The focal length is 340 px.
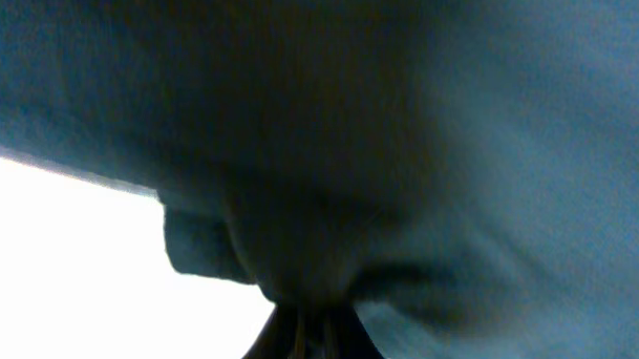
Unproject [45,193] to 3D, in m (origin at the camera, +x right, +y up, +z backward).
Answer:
(-0.088, -0.005, -0.107)

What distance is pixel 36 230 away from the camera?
112 millimetres

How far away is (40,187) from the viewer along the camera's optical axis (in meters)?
0.106

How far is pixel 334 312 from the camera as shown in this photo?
0.237 ft

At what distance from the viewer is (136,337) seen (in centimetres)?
12.9

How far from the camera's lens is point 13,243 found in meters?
0.113

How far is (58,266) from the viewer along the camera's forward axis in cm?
11.7

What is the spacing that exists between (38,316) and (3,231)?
3.6 centimetres

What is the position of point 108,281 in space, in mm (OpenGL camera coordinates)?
(-76, -37, -120)

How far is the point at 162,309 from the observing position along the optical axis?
12.5 cm

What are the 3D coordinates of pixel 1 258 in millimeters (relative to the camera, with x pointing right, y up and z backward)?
(-110, -27, -115)

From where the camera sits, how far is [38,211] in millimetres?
109

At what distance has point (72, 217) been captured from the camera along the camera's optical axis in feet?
0.362

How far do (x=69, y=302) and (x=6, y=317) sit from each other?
0.025 meters
